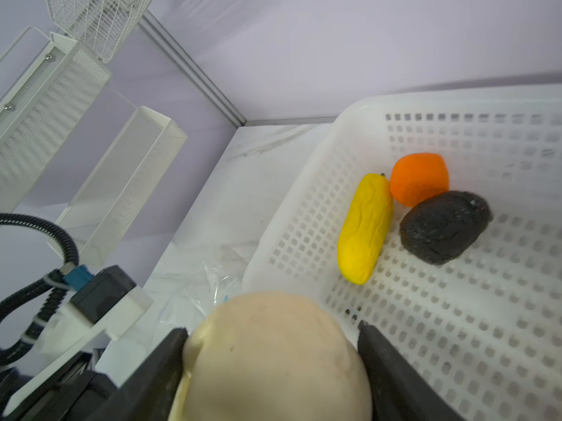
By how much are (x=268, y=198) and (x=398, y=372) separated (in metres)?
0.412

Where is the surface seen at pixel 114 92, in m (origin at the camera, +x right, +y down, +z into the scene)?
(-0.379, -0.252, 0.515)

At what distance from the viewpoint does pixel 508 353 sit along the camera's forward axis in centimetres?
20.0

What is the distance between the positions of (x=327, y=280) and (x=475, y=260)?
154 mm

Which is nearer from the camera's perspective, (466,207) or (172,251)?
(466,207)

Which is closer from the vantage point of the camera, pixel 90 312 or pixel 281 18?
pixel 90 312

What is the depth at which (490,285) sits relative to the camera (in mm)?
223

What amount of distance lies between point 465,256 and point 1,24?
780mm

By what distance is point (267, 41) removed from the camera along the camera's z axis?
407 mm

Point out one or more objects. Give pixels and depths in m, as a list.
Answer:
- orange ball [418, 178]: 0.250 m
- white perforated plastic basket [485, 328]: 0.213 m
- cream lumpy toy ball [274, 364]: 0.070 m

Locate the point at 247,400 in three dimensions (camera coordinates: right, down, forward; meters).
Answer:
(-0.009, 0.049, 0.066)

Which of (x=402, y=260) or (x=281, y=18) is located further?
(x=281, y=18)

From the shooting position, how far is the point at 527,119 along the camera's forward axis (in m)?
0.187

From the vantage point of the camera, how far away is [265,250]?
0.889 ft

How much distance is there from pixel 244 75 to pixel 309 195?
388 mm

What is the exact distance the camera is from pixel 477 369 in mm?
206

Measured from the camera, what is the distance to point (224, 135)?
2.361 feet

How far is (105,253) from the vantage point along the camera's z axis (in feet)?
1.545
